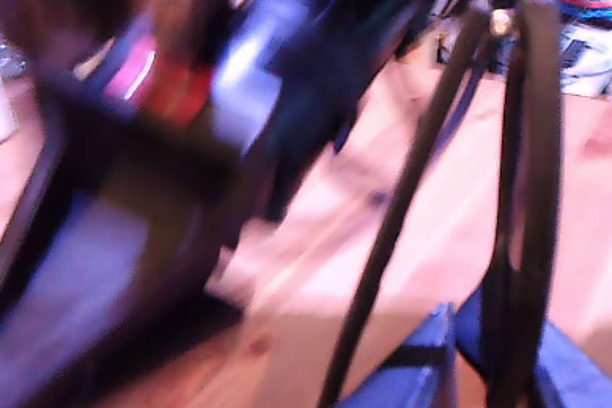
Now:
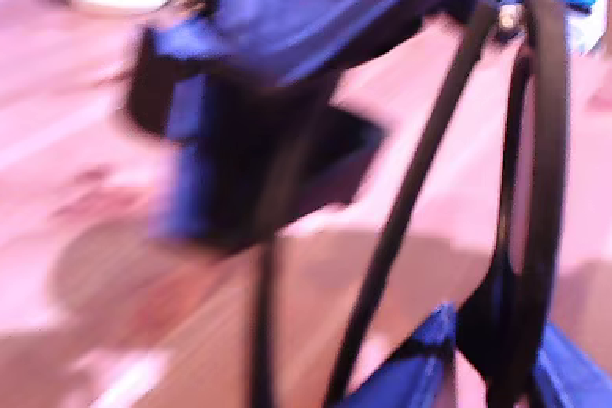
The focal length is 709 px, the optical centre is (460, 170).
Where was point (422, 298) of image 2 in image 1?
hidden
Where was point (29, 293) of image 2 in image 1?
hidden
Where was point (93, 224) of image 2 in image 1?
hidden
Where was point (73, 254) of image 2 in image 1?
hidden
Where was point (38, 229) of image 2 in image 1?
hidden
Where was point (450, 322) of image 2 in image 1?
on the gripper
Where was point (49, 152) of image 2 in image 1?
hidden
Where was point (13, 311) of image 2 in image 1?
out of view
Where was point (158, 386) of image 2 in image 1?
out of view
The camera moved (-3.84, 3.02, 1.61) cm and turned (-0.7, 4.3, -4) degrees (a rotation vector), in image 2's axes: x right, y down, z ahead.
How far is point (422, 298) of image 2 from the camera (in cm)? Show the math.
Same point in image 1: hidden, so can't triangulate
Estimated depth ≈ 30.2 cm
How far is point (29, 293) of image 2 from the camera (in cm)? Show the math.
Same point in image 1: hidden, so can't triangulate
Estimated depth ≈ 27.8 cm
